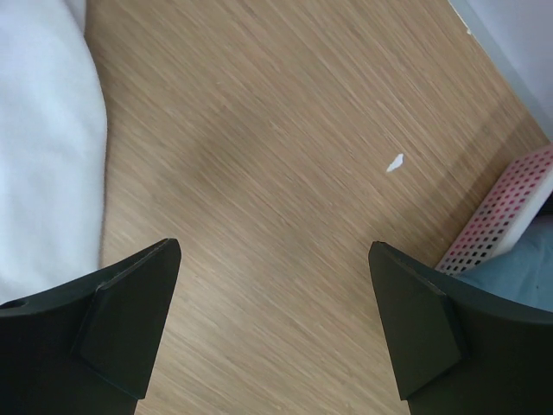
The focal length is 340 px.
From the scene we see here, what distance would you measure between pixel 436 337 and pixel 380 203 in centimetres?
31.9

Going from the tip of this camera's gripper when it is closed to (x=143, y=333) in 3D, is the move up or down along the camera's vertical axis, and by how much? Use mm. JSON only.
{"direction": "down", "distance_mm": 24}

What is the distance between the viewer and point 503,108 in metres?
0.434

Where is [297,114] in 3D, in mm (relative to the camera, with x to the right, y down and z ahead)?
(21, -98, 357)

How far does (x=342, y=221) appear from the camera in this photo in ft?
1.250

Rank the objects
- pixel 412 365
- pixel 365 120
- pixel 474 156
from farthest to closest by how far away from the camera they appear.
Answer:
pixel 474 156, pixel 365 120, pixel 412 365

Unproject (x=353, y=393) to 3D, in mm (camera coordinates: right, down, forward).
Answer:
(91, 224, 402)

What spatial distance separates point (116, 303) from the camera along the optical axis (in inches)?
3.66

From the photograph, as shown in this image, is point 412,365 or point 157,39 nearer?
point 412,365

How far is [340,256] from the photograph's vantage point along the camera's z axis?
383 mm

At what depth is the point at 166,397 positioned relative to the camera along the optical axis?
341 millimetres

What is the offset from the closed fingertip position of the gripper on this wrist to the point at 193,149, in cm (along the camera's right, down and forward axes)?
(-8.0, -7.5, 18.1)

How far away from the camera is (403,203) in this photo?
1.318 feet

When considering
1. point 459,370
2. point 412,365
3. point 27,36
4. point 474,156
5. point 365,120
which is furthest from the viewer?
point 474,156

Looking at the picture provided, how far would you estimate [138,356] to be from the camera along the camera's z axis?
0.354 ft

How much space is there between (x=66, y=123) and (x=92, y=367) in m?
0.282

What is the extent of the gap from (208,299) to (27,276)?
0.519ft

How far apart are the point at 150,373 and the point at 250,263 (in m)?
0.237

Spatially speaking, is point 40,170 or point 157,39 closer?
point 40,170

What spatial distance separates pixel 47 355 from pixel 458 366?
0.286 ft

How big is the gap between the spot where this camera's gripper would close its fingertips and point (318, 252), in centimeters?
23.4

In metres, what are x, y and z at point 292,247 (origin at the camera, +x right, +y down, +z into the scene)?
(0.016, 0.044, 0.367)

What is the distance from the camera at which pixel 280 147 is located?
35.5 cm

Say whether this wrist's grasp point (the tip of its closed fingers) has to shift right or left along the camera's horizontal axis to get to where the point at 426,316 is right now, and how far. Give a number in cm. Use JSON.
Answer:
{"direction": "right", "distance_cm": 4.4}

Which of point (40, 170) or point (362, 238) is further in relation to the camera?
point (362, 238)

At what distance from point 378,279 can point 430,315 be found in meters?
0.045

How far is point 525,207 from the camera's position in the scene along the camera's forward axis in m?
0.320
